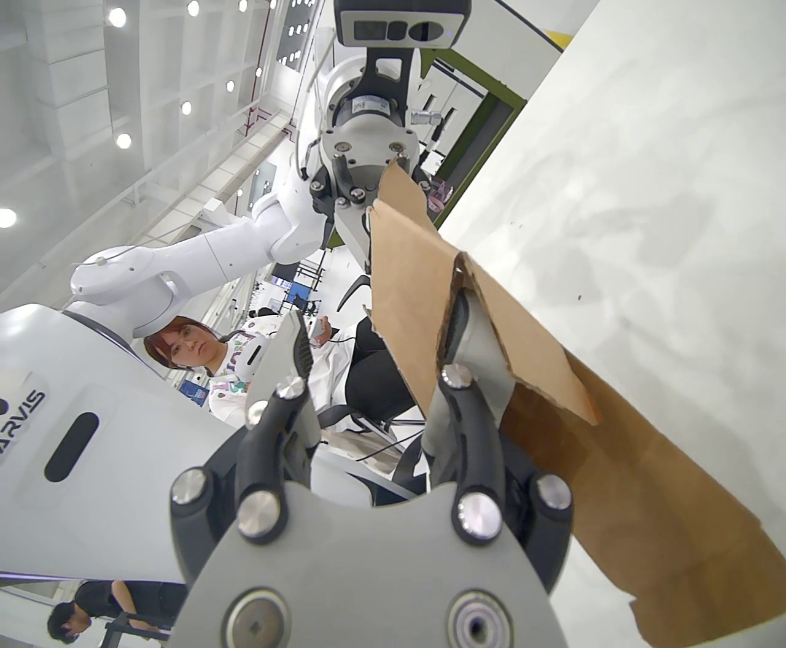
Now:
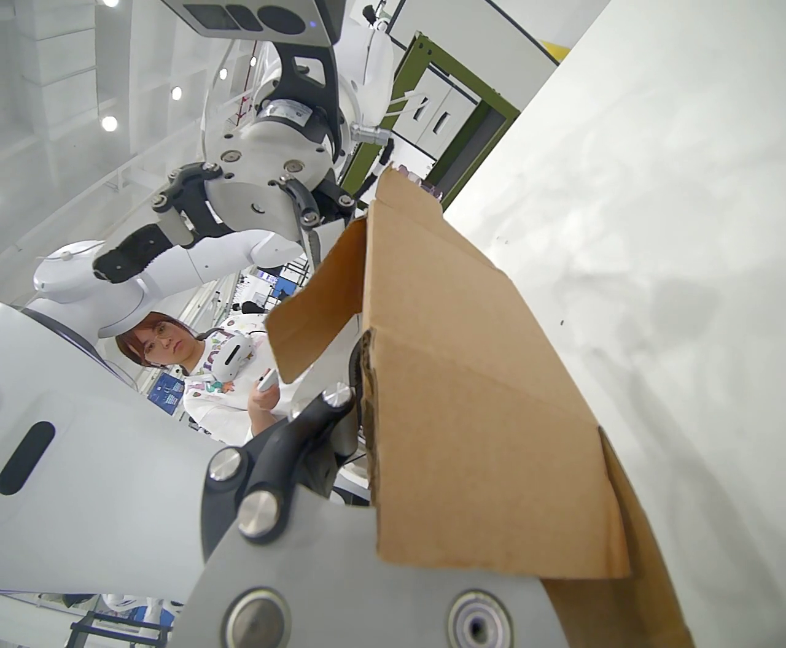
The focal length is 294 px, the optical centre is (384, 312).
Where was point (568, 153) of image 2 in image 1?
[575, 136]
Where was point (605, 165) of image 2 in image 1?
[611, 145]
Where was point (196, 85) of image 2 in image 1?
[204, 99]
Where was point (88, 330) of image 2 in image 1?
[124, 330]
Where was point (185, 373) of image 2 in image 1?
[210, 374]
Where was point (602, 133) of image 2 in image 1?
[607, 114]
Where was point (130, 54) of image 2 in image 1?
[140, 72]
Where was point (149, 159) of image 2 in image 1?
[163, 174]
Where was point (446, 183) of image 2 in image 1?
[457, 176]
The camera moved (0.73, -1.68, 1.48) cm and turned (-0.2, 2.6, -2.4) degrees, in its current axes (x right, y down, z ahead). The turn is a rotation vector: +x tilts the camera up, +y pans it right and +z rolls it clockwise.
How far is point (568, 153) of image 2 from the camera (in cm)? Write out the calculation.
In image 1: (575, 136)
Lens distortion: too large to triangulate
Depth: about 32.6 cm
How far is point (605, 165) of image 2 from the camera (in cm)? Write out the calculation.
In image 1: (611, 145)
Lens distortion: too large to triangulate
Depth: about 27.3 cm
